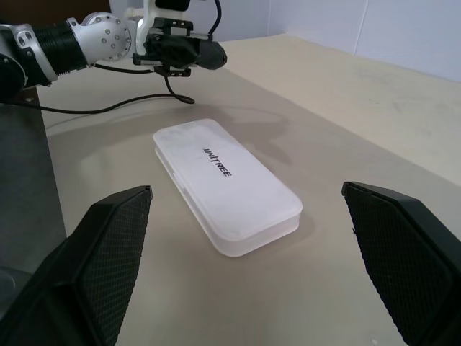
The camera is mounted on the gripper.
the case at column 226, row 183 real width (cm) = 9.4
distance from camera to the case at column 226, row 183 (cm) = 29.1
